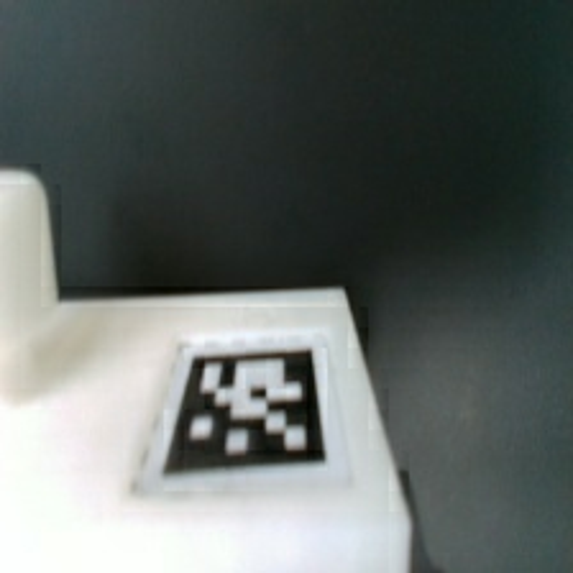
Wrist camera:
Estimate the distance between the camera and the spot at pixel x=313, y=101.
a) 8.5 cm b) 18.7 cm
a
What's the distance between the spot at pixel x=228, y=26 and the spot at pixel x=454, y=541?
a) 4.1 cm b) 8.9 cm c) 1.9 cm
b
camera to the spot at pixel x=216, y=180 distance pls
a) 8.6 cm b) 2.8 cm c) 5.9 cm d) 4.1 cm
a
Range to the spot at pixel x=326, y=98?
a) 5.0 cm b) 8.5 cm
b
